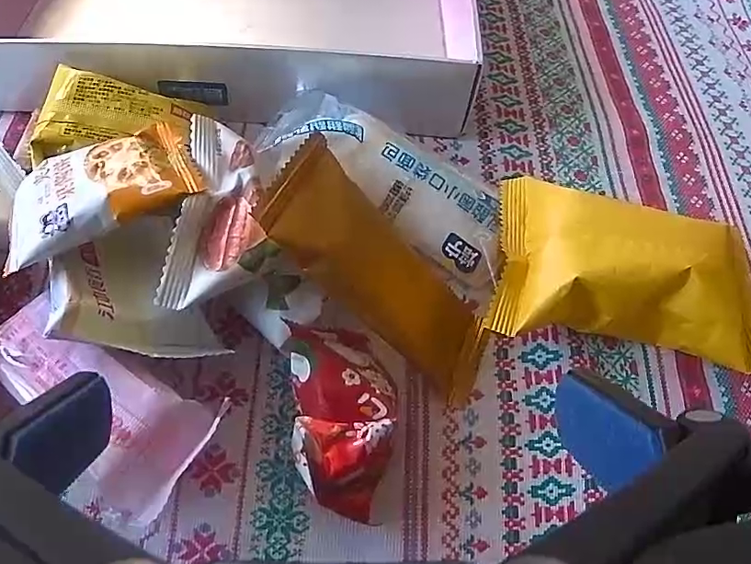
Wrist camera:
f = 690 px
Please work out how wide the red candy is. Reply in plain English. Looks like 3.1 cm.
